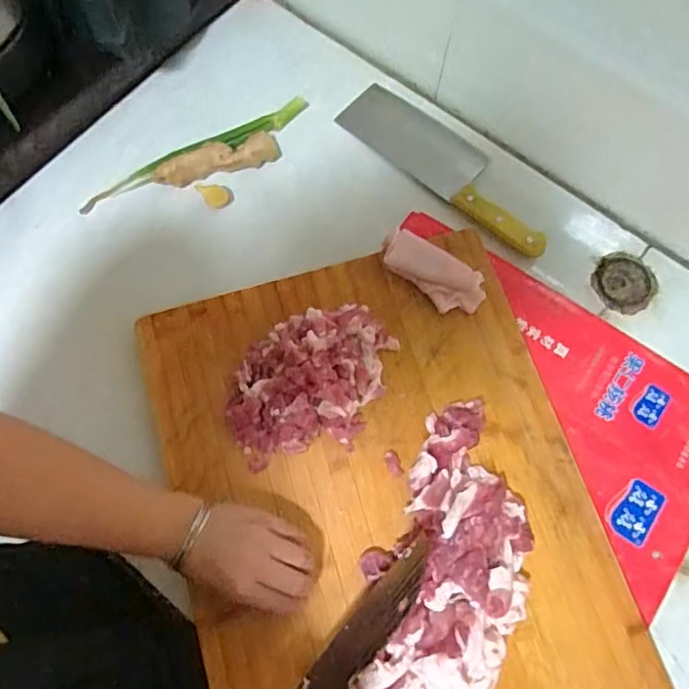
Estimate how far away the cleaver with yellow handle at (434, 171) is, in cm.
66.4
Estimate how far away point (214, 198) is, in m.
0.646
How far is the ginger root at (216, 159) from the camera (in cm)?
65.7
